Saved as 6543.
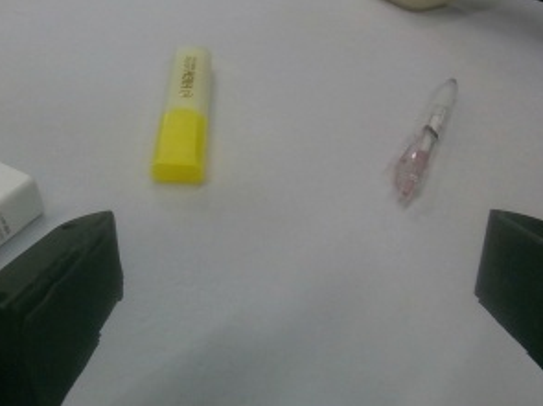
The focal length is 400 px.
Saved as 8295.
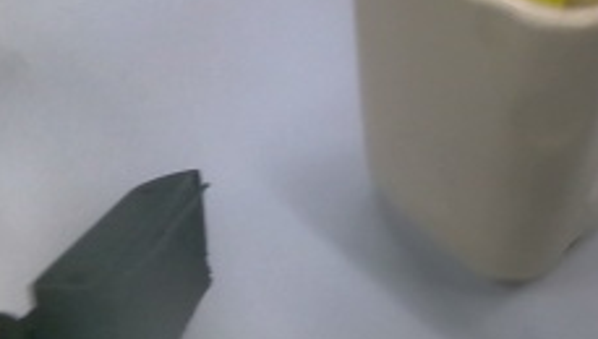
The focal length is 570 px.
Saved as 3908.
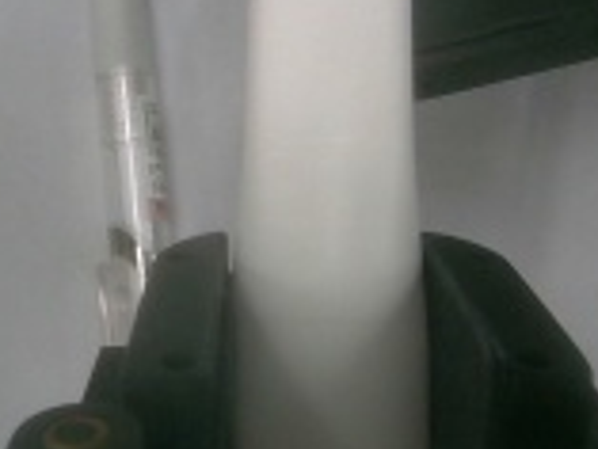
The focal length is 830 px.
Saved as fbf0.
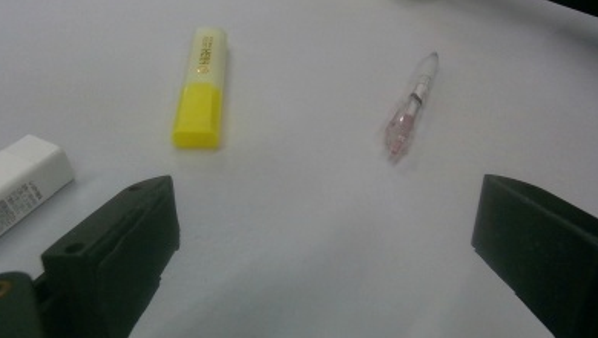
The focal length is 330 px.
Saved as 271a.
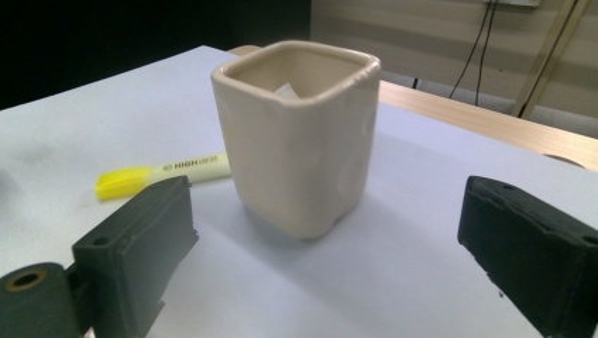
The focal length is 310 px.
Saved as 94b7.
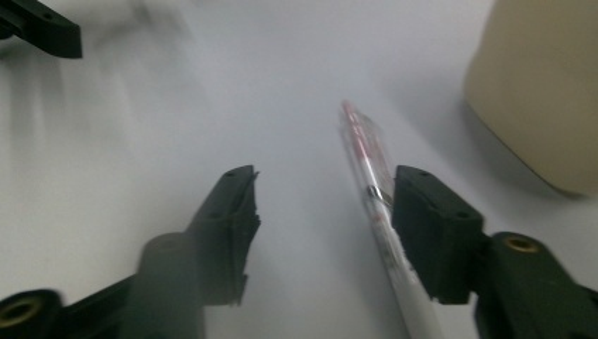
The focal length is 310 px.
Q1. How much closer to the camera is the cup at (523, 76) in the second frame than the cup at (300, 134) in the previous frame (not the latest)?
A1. 2.9 centimetres.

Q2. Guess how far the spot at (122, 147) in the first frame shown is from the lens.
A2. Approximately 19.9 centimetres.

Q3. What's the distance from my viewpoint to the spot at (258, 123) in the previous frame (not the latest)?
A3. Approximately 16.0 centimetres.

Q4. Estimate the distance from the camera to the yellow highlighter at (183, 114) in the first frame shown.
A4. Approximately 20.3 centimetres.

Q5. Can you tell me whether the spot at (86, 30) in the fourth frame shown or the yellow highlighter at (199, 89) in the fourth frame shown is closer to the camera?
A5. The yellow highlighter at (199, 89) in the fourth frame shown.

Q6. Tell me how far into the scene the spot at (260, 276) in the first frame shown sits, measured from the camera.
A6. Approximately 15.9 centimetres.

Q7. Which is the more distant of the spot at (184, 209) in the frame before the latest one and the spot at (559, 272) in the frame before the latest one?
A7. The spot at (184, 209) in the frame before the latest one.

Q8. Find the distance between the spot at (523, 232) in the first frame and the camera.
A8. Approximately 7.8 centimetres.

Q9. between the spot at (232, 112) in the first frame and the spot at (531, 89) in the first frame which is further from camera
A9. The spot at (531, 89) in the first frame.

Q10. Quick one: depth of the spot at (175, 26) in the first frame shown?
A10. Approximately 30.4 centimetres.

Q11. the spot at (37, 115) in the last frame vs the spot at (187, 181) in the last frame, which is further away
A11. The spot at (37, 115) in the last frame.

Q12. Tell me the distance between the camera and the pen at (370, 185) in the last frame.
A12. Approximately 14.7 centimetres.

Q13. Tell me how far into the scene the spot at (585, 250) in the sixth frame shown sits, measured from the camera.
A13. Approximately 12.0 centimetres.

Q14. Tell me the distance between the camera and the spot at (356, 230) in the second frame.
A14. Approximately 21.3 centimetres.

